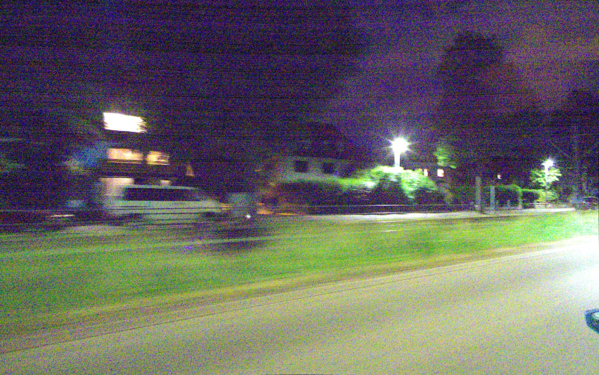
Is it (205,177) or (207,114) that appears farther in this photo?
(205,177)

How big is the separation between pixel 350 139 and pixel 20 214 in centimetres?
3602

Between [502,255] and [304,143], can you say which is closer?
[502,255]

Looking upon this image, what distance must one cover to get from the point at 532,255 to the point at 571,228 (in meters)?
4.78

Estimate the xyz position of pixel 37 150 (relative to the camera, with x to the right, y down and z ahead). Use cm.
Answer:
(-1342, -190, 1562)

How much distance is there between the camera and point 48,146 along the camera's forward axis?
16064 millimetres

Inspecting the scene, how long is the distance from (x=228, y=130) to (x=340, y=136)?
29.0 m

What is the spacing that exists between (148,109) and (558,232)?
25537mm

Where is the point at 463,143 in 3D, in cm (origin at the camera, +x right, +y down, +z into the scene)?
(1185, -324, 2254)

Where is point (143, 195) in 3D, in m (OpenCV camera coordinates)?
(-6.54, 0.23, 12.66)

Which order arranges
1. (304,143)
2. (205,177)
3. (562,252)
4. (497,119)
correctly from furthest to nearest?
(304,143) > (497,119) > (205,177) > (562,252)

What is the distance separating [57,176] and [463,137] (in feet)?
85.9

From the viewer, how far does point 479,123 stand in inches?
1083

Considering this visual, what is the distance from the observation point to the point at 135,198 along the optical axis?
40.9ft

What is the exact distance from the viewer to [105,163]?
81.8ft

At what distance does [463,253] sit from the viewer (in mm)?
6860

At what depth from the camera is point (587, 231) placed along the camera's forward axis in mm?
10862

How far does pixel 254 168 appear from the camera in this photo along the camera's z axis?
1511 cm

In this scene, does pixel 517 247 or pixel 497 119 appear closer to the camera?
pixel 517 247

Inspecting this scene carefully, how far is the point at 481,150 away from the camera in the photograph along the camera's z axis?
26.3 m

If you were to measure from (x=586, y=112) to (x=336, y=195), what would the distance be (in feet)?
98.5

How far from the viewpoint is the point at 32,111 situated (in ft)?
54.3

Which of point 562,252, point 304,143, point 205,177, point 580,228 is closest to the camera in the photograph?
point 562,252
